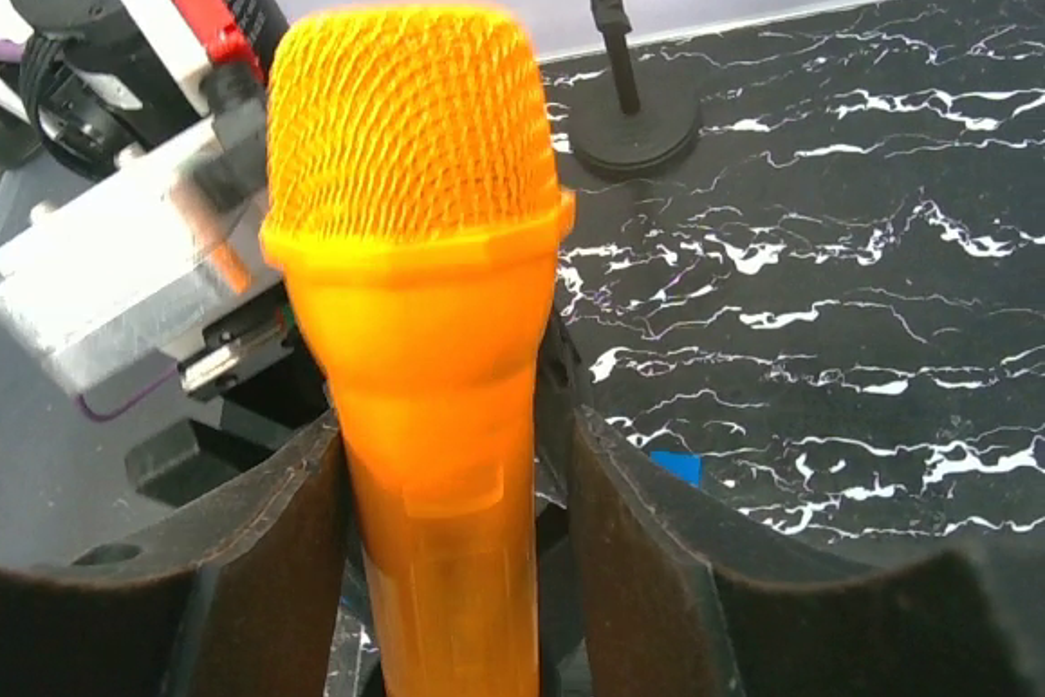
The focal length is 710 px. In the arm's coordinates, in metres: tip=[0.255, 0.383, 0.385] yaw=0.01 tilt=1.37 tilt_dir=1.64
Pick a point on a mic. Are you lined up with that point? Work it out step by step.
Mic: at (421, 217)
Going straight down, the gripper lands at: (629, 616)
Error right in the image ≈ 0.013 m (measured parallel to the ground, though from here the point appears left of the landing spot)
Error up in the image ≈ 0.007 m
Image right, in the arm's axes = (cos(yaw), sin(yaw)) = (cos(0.01), sin(0.01)) = (1.000, 0.010)
Image up, in the arm's axes = (-sin(yaw), cos(yaw)) = (-0.010, 1.000)
Move = error right × image right + error up × image up = 0.013 × (1.000, 0.010) + 0.007 × (-0.010, 1.000) = (0.013, 0.007) m
Goal = tip + move = (0.255, 0.383) + (0.013, 0.007) = (0.268, 0.390) m
Distance to move = √(0.013² + 0.007²) = 0.015 m
Lined up (within 0.02 m)? 0.015 < 0.02, so yes
